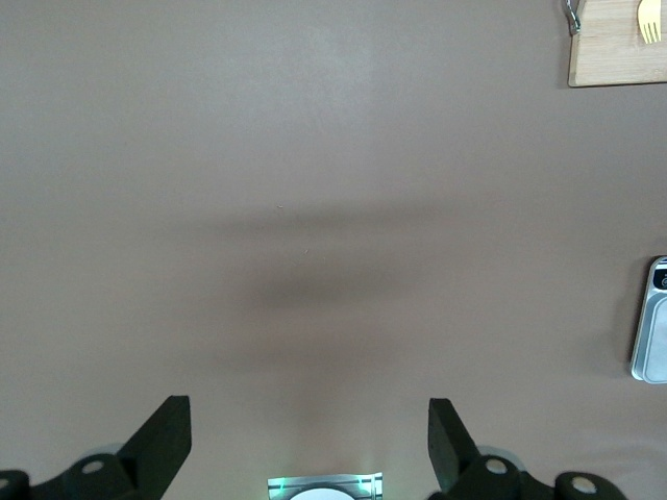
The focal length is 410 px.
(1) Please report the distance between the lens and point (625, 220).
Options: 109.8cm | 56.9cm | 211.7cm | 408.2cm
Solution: 56.9cm
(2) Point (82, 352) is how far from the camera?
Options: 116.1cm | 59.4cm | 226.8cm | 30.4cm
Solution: 59.4cm
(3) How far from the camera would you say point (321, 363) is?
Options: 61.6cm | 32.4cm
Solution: 61.6cm
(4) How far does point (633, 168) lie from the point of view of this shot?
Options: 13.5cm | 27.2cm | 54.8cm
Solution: 54.8cm
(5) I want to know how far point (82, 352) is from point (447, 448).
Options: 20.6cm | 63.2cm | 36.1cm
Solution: 63.2cm
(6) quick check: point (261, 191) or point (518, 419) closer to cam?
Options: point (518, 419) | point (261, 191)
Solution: point (261, 191)
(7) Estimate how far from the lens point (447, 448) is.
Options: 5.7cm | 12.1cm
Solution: 12.1cm
